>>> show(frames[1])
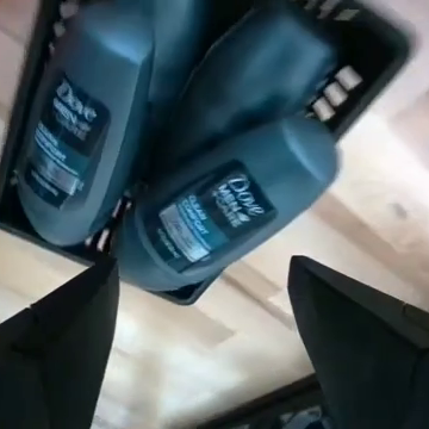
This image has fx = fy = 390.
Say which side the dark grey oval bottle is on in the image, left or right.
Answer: left
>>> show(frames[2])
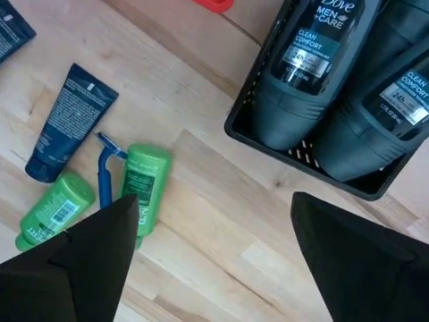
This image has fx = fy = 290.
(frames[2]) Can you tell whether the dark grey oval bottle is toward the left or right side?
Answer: right
